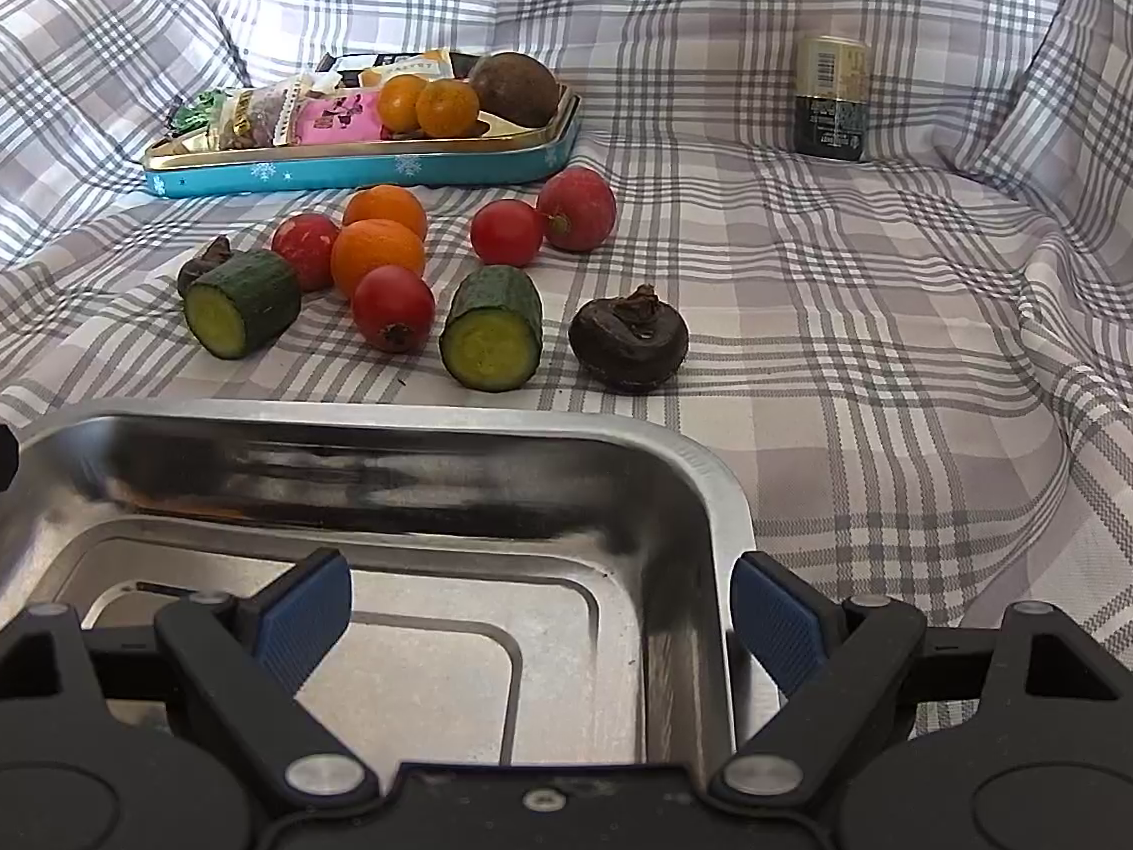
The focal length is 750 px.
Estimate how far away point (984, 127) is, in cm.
47.2
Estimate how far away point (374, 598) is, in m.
0.20
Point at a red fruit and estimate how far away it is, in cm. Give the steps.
Location: (577, 199)
Edges: (565, 170), (590, 250)
Size in the image = √((590 - 565)² + (250 - 170)²) = 84 px
True size ≈ 4.1 cm
Depth = focal length × true size / size in the image = 750 × 4.1 / 84 = 36.6 cm
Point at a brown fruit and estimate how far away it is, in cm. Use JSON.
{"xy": [516, 86], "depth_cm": 44.7}
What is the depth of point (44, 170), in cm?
42.9
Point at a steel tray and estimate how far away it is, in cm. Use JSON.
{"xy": [538, 564], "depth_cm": 21.4}
